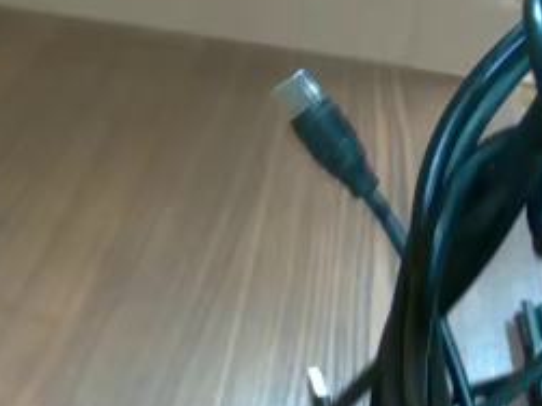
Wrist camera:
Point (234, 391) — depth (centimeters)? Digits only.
51.1
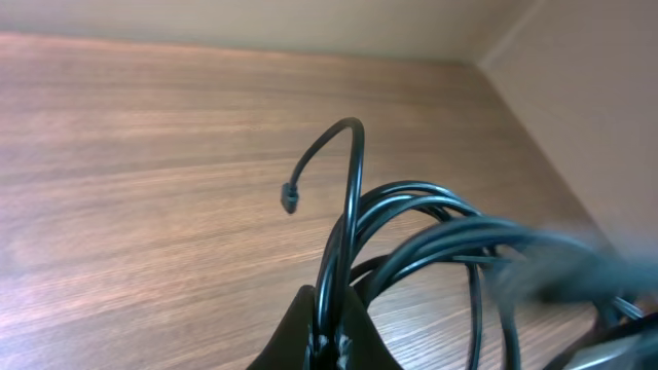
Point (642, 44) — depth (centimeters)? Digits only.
61.0
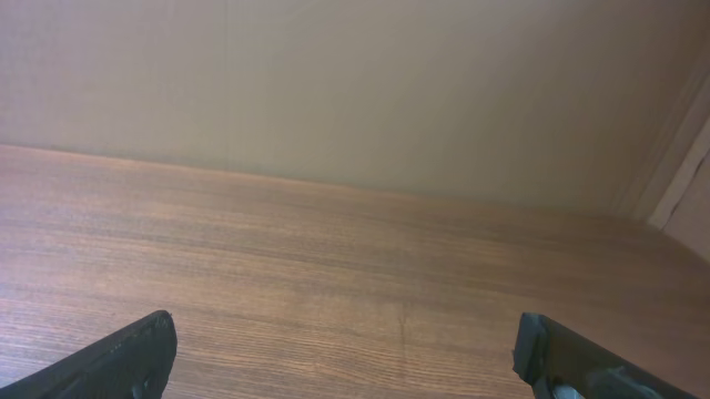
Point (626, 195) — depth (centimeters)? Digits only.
64.7
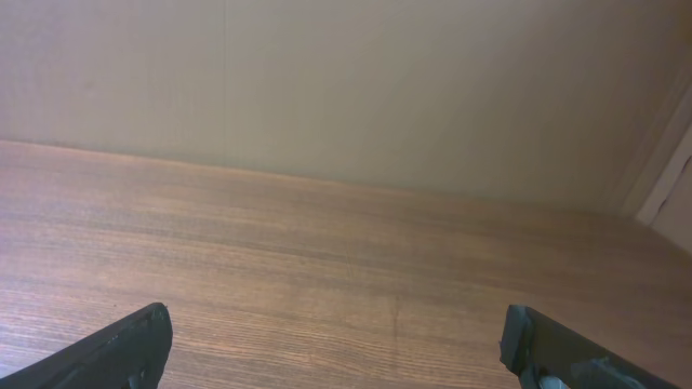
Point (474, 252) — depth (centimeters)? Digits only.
48.5
